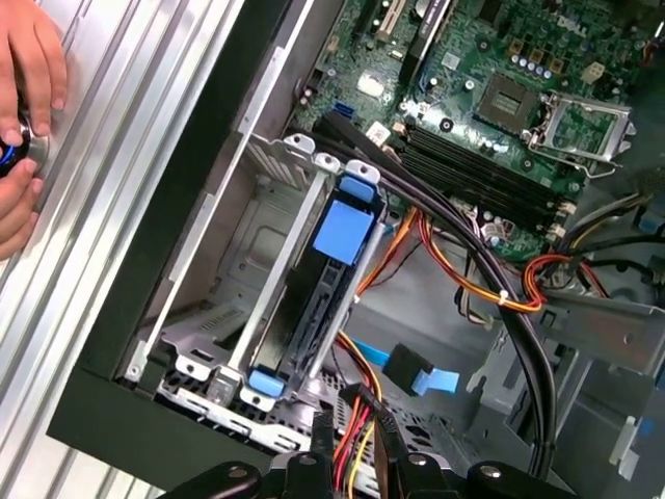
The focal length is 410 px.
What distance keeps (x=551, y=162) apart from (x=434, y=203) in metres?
0.14

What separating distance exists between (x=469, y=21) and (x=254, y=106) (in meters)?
0.25

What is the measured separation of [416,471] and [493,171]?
285 millimetres

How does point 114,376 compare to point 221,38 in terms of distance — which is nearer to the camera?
point 114,376

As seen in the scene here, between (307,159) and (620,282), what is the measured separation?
11.91 inches

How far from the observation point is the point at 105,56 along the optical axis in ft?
1.18

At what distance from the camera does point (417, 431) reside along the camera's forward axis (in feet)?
1.01

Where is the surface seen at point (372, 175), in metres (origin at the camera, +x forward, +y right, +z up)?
(0.200, 0.019, 0.038)

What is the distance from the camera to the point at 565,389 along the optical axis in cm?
25.0

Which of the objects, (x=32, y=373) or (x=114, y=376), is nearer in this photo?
(x=114, y=376)

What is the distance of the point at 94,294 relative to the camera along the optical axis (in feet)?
1.18

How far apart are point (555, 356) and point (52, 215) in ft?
1.41

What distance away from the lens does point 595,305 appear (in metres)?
0.26

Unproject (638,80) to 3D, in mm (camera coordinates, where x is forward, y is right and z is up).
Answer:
(340, 256, 145)

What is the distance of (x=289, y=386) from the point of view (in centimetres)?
20.7

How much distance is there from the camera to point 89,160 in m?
0.36

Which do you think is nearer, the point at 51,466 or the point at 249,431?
the point at 249,431

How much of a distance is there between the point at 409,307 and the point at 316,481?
0.27 m

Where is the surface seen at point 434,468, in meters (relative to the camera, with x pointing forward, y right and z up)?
(0.105, 0.026, -0.055)

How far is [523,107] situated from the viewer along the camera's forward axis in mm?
339

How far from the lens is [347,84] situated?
0.34m

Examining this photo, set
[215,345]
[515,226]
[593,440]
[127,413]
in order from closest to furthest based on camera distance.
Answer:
[127,413]
[215,345]
[593,440]
[515,226]

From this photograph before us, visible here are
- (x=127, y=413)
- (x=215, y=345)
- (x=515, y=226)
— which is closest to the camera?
(x=127, y=413)
